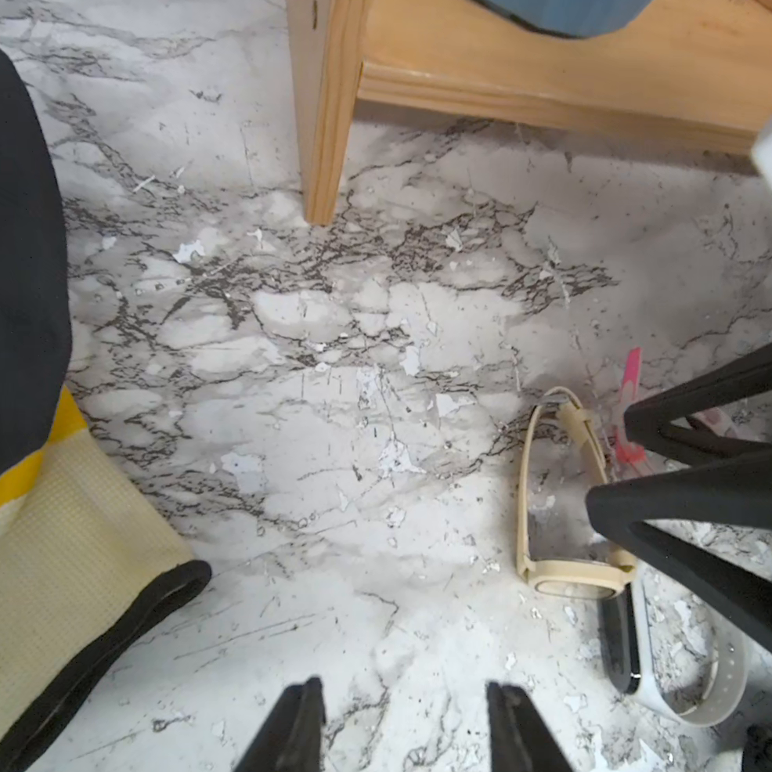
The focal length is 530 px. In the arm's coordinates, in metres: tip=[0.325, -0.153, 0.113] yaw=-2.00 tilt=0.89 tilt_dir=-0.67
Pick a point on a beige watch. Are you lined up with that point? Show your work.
Beige watch: pixel (558, 575)
Where the gripper would land if it went straight down: (320, 675)
Error right in the image ~ 0.080 m
Error up in the image ~ 0.030 m
Image right, in the arm's axes = (cos(yaw), sin(yaw)) = (cos(-2.00), sin(-2.00)) = (-0.416, -0.909)
Image up, in the arm's axes = (-sin(yaw), cos(yaw)) = (0.909, -0.416)
Move = error right * image right + error up * image up = 0.080 * (-0.416, -0.909) + 0.030 * (0.909, -0.416) = (-0.006, -0.085) m
New position = tip + move = (0.325, -0.153) + (-0.006, -0.085) = (0.319, -0.238) m
Distance to move = sqrt((-0.006)**2 + (-0.085)**2) = 0.085 m
Lined up (within 0.02 m)? 0.085 >= 0.02, so no
